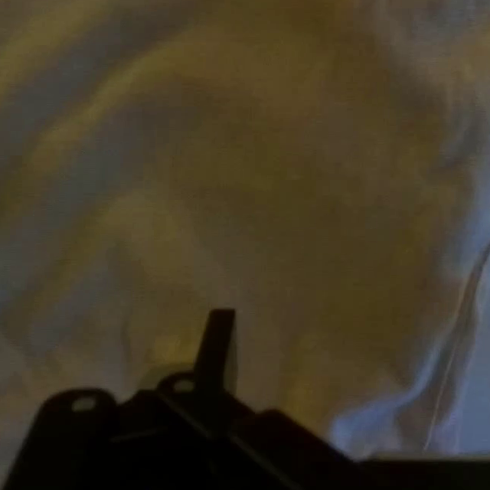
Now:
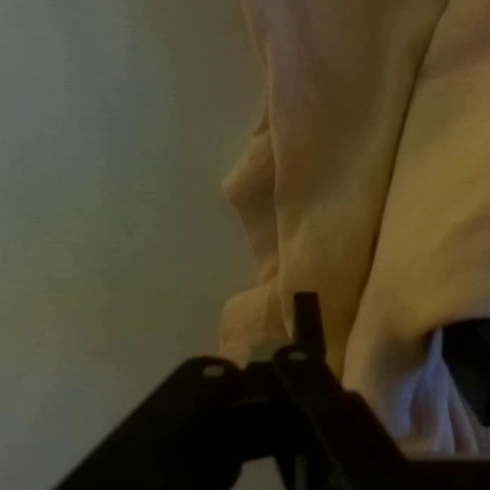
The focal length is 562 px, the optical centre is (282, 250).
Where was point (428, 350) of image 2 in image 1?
moved
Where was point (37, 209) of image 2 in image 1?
out of view
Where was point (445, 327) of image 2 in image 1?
moved
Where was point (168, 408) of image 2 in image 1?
on the gripper
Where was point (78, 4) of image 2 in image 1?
out of view
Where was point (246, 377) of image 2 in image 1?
on the gripper
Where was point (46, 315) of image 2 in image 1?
out of view
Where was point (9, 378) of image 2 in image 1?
out of view
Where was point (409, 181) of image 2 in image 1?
out of view
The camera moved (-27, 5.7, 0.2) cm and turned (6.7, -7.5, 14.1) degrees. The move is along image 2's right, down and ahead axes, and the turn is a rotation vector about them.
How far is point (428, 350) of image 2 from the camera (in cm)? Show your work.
Same point in image 1: it moved, so can't triangulate
Estimated depth ≈ 17.0 cm
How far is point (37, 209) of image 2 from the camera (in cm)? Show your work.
Same point in image 1: out of view, so can't triangulate
Estimated depth ≈ 24.3 cm
